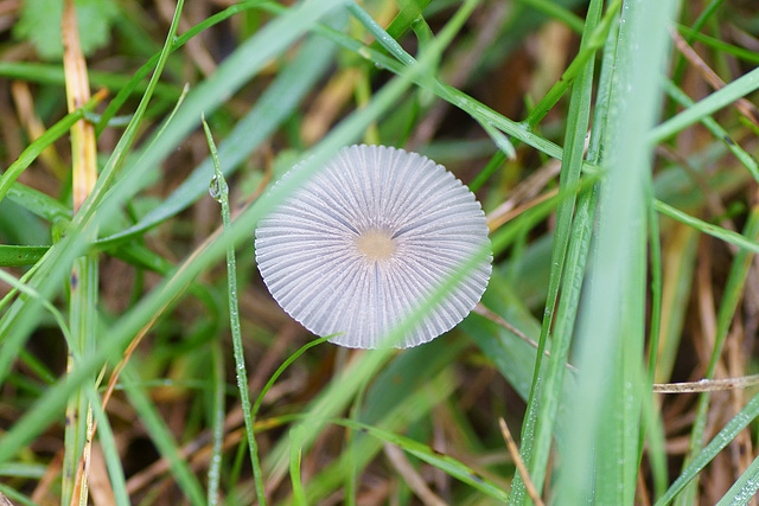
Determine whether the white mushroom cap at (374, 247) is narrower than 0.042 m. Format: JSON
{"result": true}
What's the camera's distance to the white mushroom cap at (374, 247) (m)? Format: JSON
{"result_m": 0.089}
